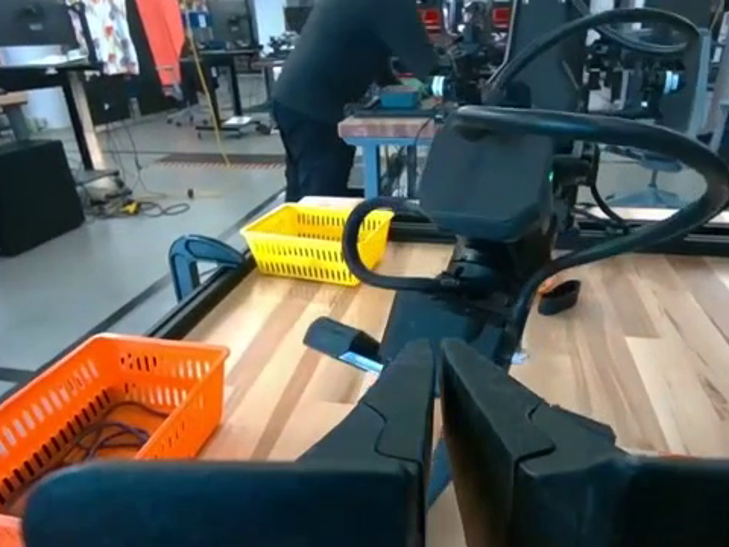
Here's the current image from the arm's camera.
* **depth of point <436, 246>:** 25.3 inches
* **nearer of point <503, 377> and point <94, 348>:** point <503, 377>
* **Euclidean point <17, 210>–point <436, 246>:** 127.8 inches
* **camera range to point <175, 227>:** 132.9 inches
